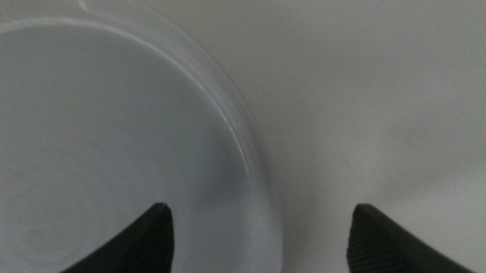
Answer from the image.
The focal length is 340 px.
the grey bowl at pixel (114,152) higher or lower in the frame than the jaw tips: higher
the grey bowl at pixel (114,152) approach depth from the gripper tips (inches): 1.0
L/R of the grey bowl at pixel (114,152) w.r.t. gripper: left
